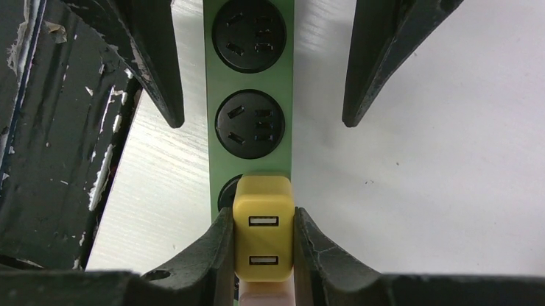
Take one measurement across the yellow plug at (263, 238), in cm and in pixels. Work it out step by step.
Actual size ≈ 4.8 cm
Edges: (263, 176), (263, 281)
Apparent size = 281 - 176 = 105 px
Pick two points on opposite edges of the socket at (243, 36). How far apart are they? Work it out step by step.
Actual size ≈ 3.6 cm
Edges: (212, 36), (286, 36)
Apparent size = 286 - 212 = 74 px
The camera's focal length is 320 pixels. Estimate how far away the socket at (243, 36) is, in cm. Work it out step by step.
Depth = focal length * actual size / apparent size = 320 * 3.6 / 74 = 15.6 cm
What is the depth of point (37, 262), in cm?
21.7
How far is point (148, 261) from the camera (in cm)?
22.1
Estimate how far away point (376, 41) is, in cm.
12.2
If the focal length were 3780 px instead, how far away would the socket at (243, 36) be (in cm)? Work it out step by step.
Depth = focal length * actual size / apparent size = 3780 * 3.6 / 74 = 183.9 cm
